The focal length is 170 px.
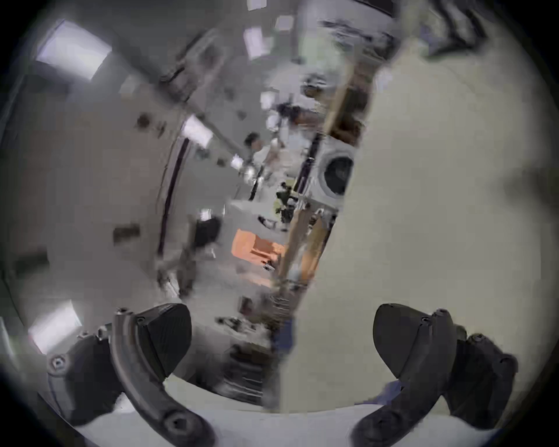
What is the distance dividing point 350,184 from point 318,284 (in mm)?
525

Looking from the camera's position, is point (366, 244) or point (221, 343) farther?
point (221, 343)

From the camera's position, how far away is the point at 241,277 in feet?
19.378

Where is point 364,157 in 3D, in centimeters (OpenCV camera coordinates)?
(36.7, -28.5, 61.9)

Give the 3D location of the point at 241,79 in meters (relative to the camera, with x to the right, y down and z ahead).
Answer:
(-1.529, -5.784, 4.867)

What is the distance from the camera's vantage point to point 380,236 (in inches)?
15.23

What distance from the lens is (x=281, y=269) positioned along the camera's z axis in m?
1.494

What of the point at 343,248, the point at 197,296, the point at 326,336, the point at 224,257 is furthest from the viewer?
the point at 224,257

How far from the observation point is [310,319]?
711 millimetres

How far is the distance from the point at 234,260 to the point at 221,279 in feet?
3.274

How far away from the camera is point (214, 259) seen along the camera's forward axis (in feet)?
21.095

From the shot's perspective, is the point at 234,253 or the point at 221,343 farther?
the point at 234,253

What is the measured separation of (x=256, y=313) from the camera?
4683mm

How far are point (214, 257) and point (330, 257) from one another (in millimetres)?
6706

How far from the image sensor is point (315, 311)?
2.291 ft

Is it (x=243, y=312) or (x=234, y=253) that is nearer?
(x=243, y=312)

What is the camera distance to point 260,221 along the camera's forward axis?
6.224 metres

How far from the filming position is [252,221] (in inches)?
250.47

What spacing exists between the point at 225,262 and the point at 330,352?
22.098 feet

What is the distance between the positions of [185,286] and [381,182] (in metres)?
6.120

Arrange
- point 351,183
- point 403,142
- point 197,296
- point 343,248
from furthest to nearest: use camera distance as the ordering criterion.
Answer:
point 197,296 → point 351,183 → point 343,248 → point 403,142

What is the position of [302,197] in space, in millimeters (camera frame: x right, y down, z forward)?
(190, -227, 1375)

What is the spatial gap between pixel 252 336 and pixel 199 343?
2.428m
